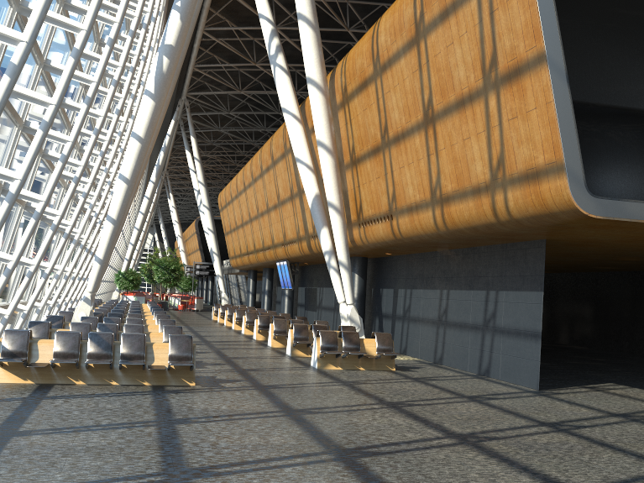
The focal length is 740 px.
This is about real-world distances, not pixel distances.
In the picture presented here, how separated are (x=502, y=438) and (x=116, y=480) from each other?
4.97 meters

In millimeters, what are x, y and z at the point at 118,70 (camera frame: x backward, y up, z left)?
(-15800, 3535, 4229)

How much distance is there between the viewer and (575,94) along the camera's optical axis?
1764 cm

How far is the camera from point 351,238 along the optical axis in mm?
21827

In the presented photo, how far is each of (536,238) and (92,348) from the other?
862 cm

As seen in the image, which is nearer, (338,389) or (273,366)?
(338,389)

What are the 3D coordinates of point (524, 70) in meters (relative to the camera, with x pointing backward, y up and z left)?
(-11.43, 2.59, -3.09)

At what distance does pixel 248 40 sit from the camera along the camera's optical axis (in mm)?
47325

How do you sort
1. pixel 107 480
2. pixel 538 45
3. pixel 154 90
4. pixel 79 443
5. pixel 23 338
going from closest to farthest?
1. pixel 107 480
2. pixel 79 443
3. pixel 538 45
4. pixel 23 338
5. pixel 154 90

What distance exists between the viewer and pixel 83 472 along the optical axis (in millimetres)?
6656

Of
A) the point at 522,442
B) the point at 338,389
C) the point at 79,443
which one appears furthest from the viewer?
the point at 338,389

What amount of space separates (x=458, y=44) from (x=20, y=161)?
27.0 feet

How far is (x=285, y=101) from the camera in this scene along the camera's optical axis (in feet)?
78.4

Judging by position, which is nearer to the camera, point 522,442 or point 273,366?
point 522,442

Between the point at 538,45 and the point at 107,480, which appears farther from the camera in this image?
the point at 538,45

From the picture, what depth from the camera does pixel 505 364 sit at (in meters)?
15.9

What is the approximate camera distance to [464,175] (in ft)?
45.8

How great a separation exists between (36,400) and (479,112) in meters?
8.55

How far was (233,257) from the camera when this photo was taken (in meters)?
47.6

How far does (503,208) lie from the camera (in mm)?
12804

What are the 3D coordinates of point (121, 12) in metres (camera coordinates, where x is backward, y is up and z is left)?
(-13.22, 3.96, 3.47)

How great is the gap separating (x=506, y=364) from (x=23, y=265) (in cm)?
1033

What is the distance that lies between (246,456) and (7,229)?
912cm
